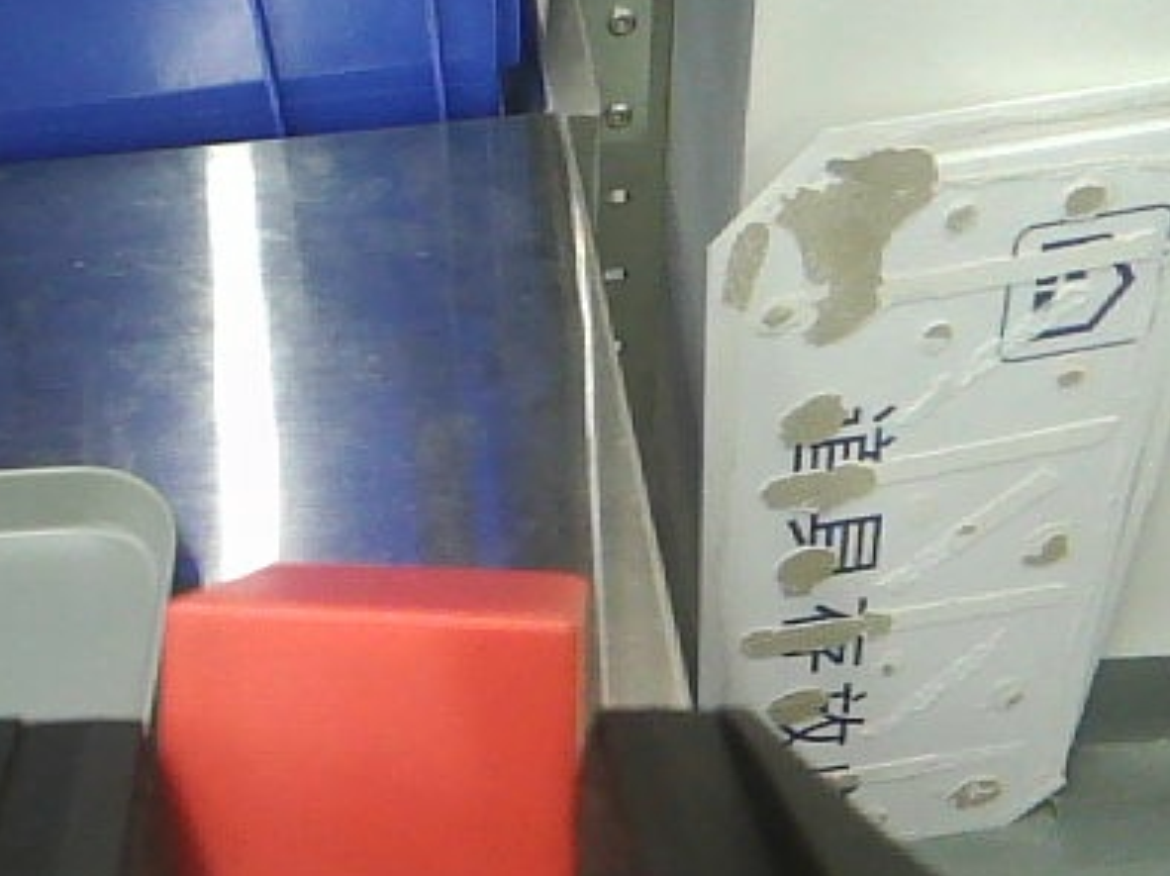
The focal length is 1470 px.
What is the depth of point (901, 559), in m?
1.031
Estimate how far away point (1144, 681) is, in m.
1.209
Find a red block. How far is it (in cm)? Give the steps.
Location: (369, 794)
Edge pixels: (167, 800), (577, 815)
Size in pixels = √((577 - 167)² + (815 - 800)²) = 410 px
Physical size ≈ 3.1 cm
Distance = focal length × physical size / size in pixels = 1470 × 3.1 / 410 = 11.1 cm
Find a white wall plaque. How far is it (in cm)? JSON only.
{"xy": [963, 438], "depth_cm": 96.5}
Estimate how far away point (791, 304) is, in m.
0.883
